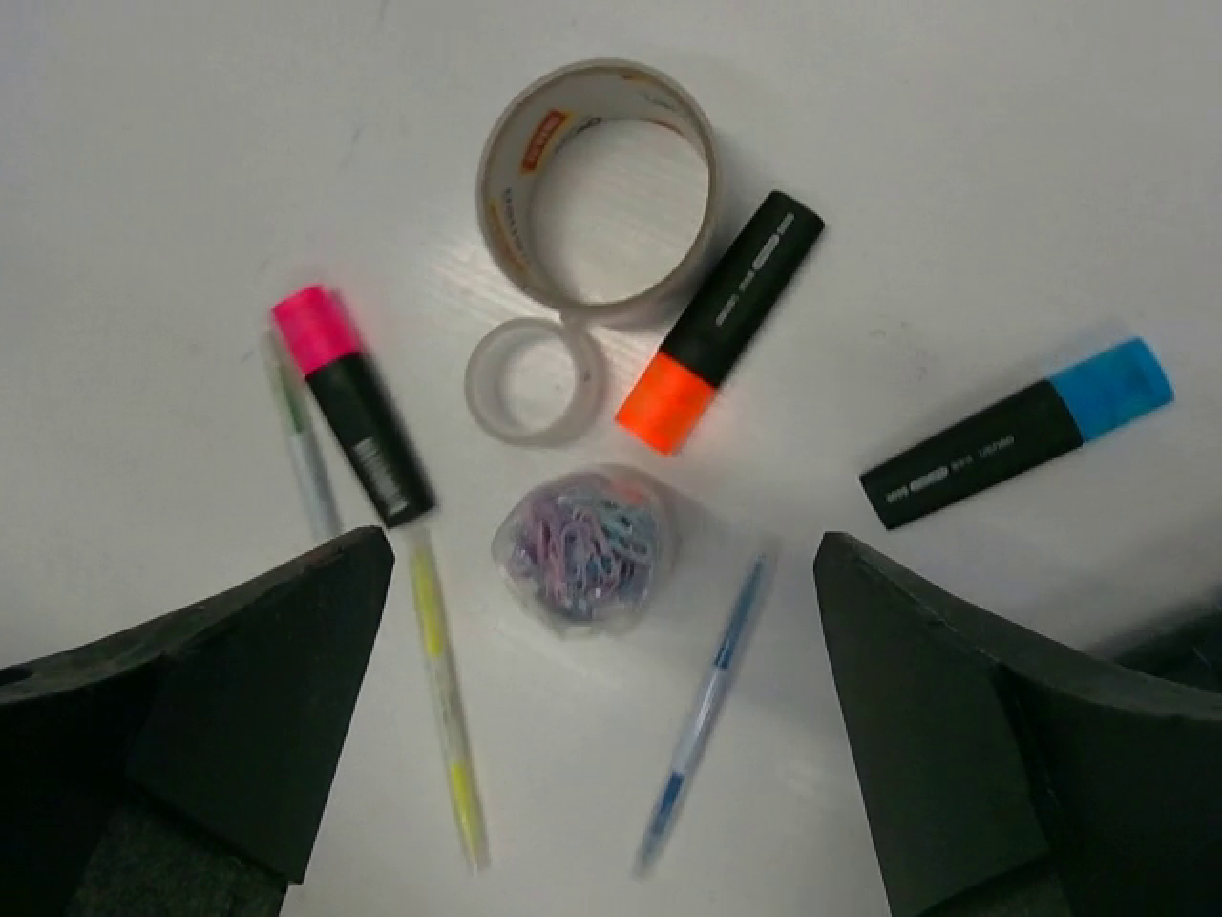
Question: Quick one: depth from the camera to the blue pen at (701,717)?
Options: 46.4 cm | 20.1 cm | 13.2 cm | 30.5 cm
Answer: 30.5 cm

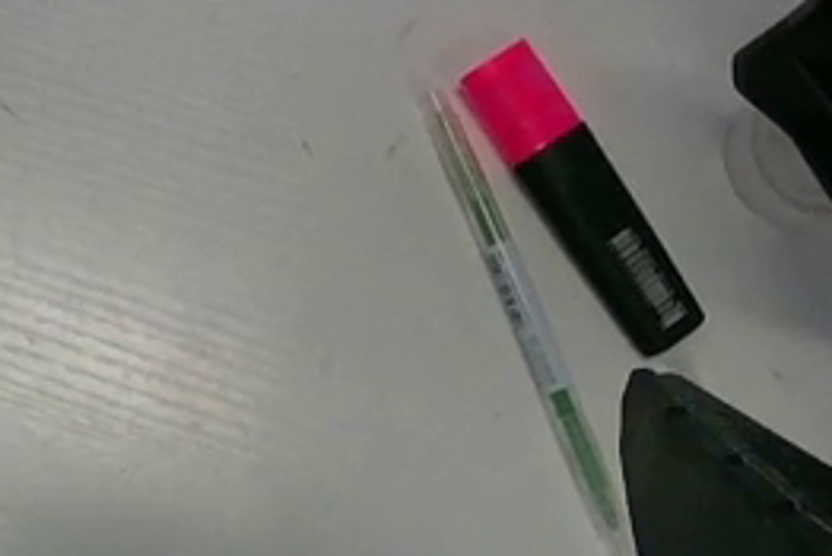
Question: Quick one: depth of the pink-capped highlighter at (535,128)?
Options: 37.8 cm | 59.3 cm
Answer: 37.8 cm

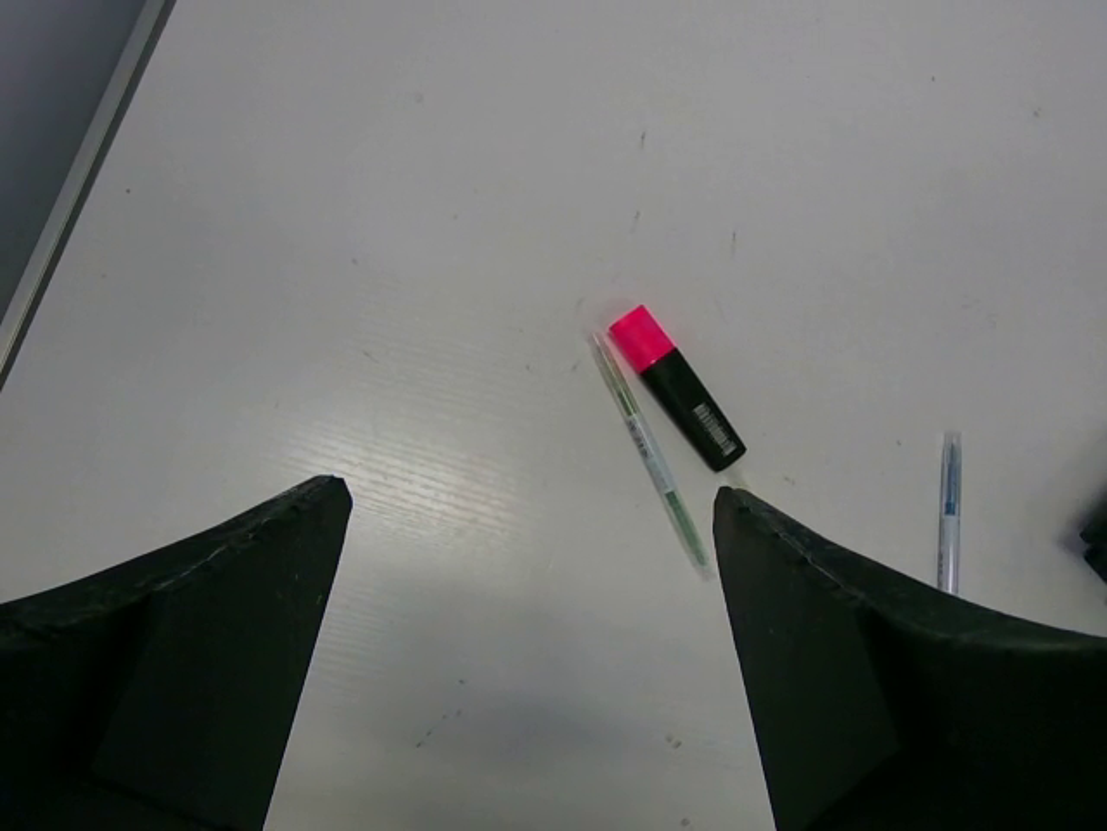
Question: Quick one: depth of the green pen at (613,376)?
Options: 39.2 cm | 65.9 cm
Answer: 39.2 cm

